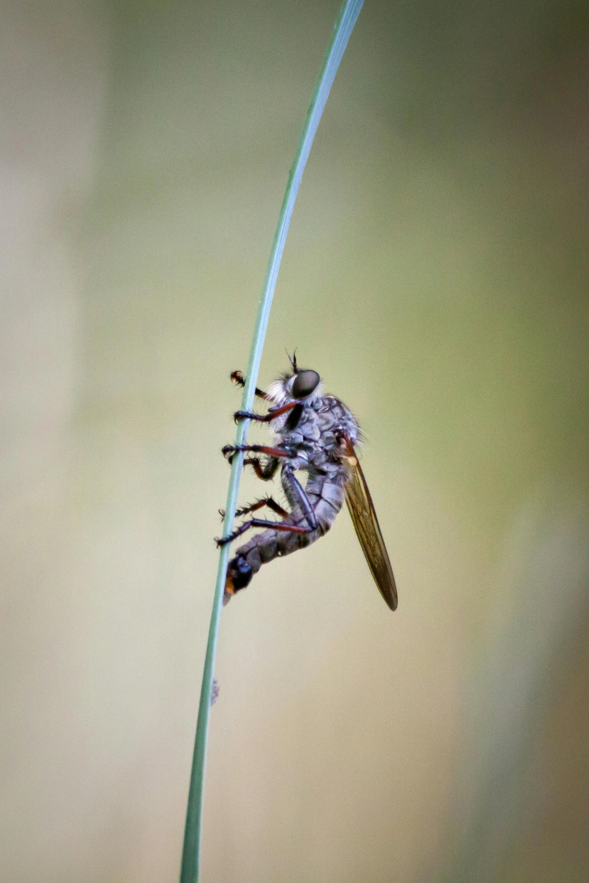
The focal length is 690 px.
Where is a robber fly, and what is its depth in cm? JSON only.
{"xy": [324, 490], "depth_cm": 4.6}
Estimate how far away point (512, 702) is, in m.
0.064
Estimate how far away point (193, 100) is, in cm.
5.6
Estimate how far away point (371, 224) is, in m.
0.063
